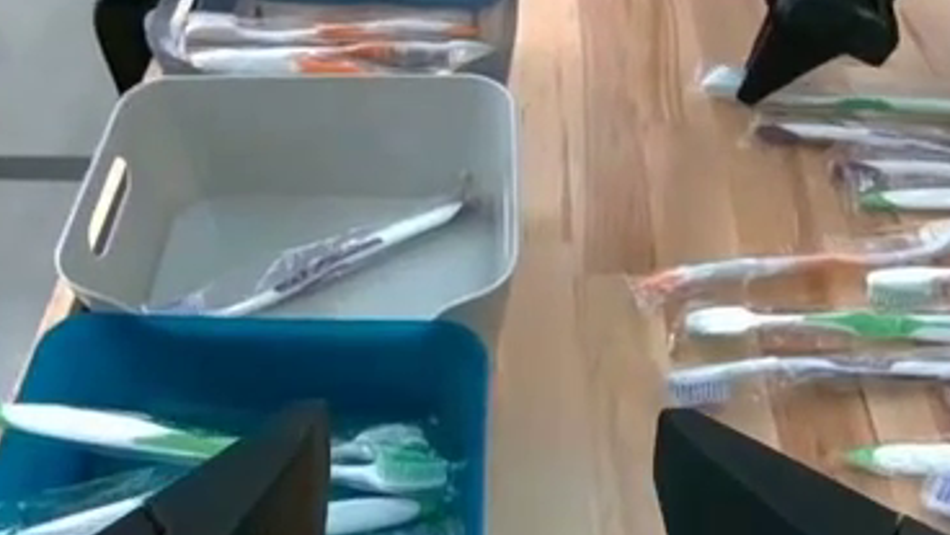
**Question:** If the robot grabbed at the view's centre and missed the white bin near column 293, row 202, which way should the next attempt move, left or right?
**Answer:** Left.

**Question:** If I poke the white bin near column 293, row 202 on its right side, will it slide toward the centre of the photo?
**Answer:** No.

